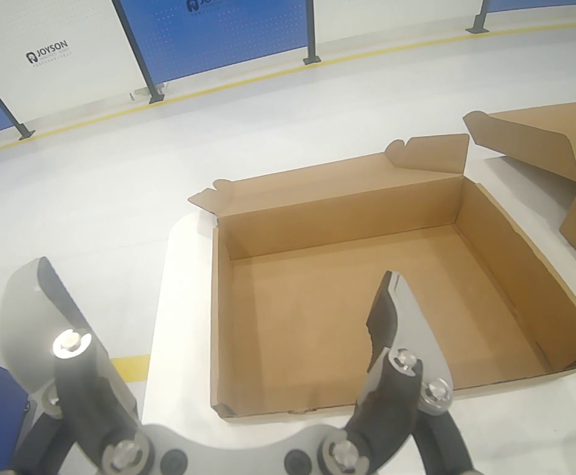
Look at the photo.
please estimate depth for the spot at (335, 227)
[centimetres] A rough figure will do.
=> approximately 41 centimetres
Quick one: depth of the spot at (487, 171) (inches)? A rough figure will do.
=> approximately 20 inches
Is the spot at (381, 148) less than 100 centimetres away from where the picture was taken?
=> no
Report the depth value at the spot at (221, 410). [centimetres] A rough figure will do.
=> approximately 24 centimetres
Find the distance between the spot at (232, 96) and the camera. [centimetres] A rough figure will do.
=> approximately 261 centimetres
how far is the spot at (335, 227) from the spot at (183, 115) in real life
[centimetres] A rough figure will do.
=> approximately 252 centimetres
